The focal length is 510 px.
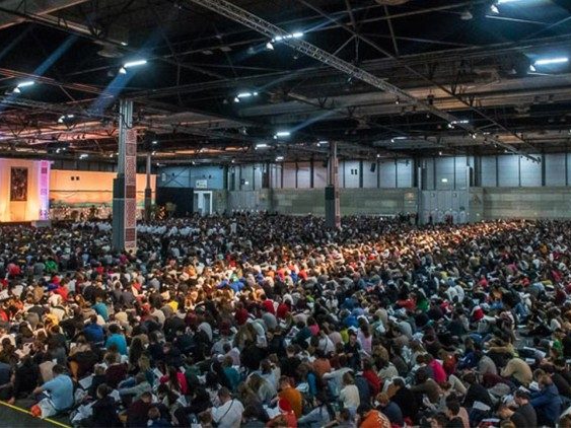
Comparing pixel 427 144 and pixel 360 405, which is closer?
pixel 360 405

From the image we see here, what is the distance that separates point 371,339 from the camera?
983 centimetres

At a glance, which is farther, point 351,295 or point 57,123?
point 57,123

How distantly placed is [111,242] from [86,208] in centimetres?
2512

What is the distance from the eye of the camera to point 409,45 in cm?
1499

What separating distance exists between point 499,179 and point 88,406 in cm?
4804

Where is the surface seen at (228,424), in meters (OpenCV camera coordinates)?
(-0.74, 2.76, 6.69)

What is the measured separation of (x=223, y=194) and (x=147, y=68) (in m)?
41.6

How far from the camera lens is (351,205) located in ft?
178

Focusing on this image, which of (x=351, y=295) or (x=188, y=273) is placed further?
(x=188, y=273)

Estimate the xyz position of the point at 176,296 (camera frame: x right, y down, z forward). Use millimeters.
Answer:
(-2853, 2183, 13554)

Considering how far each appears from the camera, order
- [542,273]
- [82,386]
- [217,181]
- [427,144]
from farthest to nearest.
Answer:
[217,181]
[427,144]
[542,273]
[82,386]

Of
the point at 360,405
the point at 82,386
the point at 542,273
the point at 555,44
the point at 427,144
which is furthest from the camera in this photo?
the point at 427,144

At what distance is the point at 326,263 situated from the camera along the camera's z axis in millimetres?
19520

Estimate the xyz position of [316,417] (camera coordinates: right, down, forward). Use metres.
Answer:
(0.45, 2.91, 7.23)

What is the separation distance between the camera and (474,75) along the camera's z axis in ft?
59.2

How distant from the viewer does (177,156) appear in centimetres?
5389

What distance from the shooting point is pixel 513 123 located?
29.6 metres

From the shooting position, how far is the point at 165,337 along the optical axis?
10256 mm

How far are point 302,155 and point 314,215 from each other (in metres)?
6.63

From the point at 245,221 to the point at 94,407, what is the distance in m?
36.0

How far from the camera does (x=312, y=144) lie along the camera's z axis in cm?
3988

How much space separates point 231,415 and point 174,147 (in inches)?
1526
